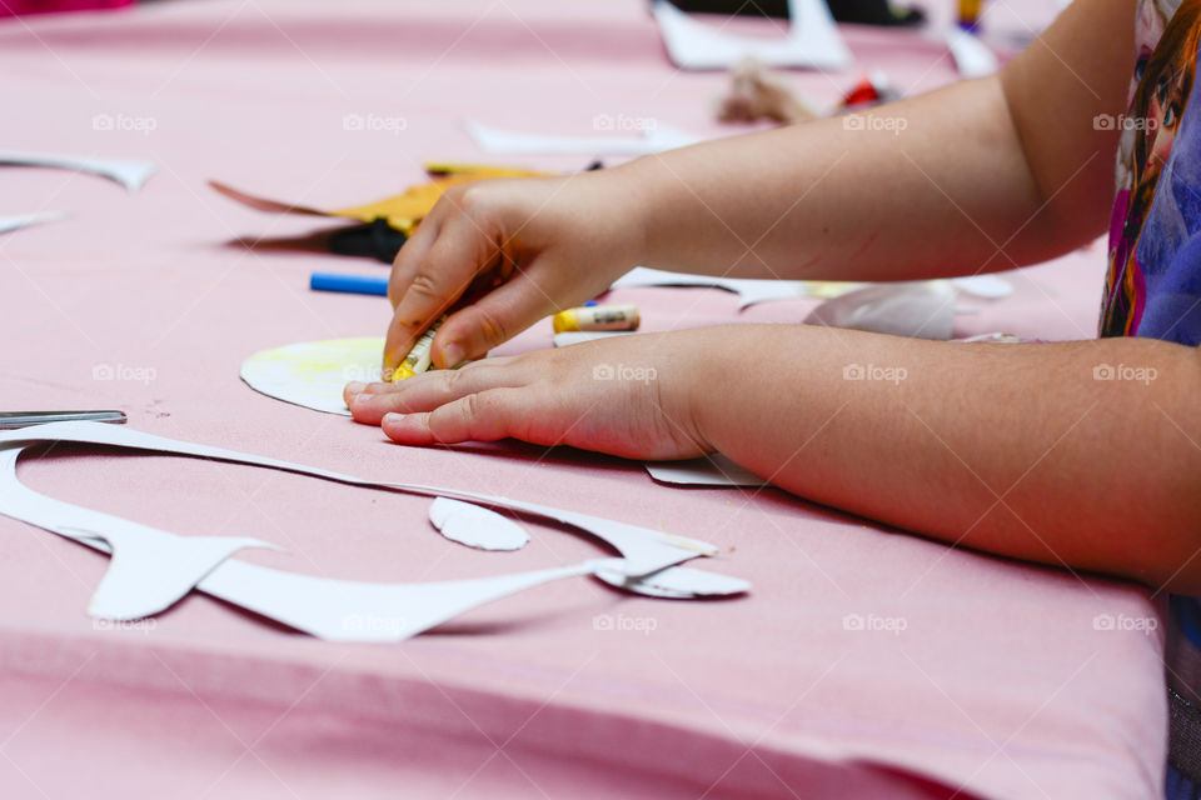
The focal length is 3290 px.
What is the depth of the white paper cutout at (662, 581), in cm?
97.1
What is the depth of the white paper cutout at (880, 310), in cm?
120.1
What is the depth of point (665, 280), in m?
1.250
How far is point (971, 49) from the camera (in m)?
2.426
